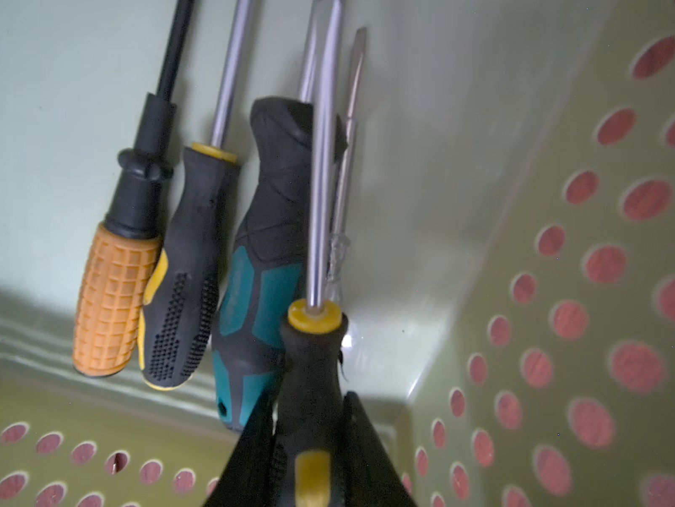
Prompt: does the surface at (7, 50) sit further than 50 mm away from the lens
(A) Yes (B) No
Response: A

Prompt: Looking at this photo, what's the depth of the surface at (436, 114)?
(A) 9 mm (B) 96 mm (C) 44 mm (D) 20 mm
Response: B

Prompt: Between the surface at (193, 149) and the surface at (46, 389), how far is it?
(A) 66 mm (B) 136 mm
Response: B

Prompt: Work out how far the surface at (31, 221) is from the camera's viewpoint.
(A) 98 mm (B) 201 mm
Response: A

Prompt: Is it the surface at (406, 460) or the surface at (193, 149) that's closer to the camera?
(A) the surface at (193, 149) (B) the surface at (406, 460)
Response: A

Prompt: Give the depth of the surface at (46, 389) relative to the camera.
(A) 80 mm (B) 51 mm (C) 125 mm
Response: C

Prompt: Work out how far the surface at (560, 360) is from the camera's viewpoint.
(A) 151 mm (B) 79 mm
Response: B

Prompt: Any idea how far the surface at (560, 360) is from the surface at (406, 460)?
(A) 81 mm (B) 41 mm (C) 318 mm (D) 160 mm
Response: A

